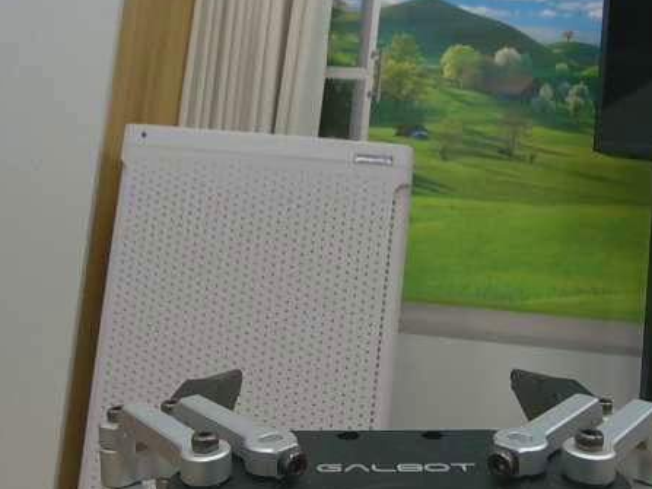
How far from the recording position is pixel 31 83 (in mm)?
1176

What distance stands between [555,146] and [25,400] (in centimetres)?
136.8

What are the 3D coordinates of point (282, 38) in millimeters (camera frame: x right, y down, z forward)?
(-114, -530, 1495)

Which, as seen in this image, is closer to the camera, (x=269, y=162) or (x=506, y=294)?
(x=269, y=162)

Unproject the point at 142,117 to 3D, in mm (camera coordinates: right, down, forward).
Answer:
(-411, -283, 1302)

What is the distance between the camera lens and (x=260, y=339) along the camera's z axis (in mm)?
1043

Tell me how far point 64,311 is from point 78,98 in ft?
1.381

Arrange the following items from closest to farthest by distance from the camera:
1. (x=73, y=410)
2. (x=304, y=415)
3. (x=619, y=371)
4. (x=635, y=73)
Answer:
(x=304, y=415) → (x=73, y=410) → (x=635, y=73) → (x=619, y=371)

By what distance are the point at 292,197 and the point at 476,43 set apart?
0.833 metres

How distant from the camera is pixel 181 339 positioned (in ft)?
3.487

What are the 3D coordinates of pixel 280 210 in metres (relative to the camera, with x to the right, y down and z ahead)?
(-0.083, -0.060, 1.059)

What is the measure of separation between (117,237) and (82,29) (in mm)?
434

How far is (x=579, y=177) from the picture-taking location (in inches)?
58.76

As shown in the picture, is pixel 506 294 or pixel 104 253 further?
pixel 506 294

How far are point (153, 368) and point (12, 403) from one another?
307mm

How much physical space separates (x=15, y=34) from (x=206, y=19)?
0.478m

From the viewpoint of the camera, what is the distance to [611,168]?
1476 mm

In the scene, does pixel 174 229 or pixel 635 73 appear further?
pixel 635 73

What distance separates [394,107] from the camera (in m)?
1.581

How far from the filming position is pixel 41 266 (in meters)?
1.140

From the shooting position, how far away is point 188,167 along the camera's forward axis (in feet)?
3.575

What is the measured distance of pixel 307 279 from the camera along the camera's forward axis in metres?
1.042

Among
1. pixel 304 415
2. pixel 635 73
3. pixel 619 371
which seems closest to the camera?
pixel 304 415
